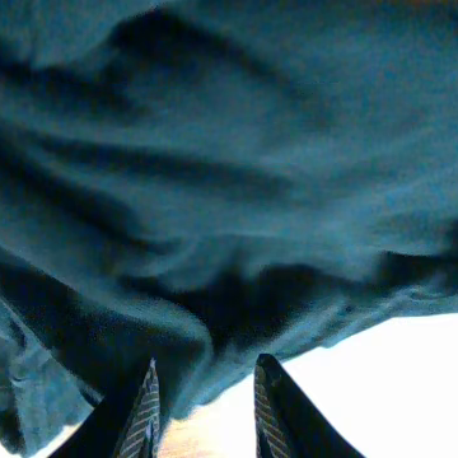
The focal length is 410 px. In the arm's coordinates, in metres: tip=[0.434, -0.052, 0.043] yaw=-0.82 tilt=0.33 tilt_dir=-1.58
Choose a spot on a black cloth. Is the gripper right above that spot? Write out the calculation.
Black cloth: at (229, 177)
Spot straight below the gripper: (174, 258)
Offset right in the picture ~ 0.018 m
Offset up in the picture ~ 0.021 m
Picture right, in the arm's axes = (cos(yaw), sin(yaw)) = (cos(-0.82), sin(-0.82)) = (0.682, -0.731)
Picture up, in the arm's axes = (-sin(yaw), cos(yaw)) = (0.731, 0.682)
Move = offset right * picture right + offset up * picture up = 0.018 * (0.682, -0.731) + 0.021 * (0.731, 0.682) = (0.028, 0.001) m
Goal = tip + move = (0.434, -0.052) + (0.028, 0.001) = (0.462, -0.051) m
Distance to move = sqrt(0.028**2 + 0.001**2) = 0.028 m
Lined up (within 0.02 m)? 0.028 >= 0.02, so no
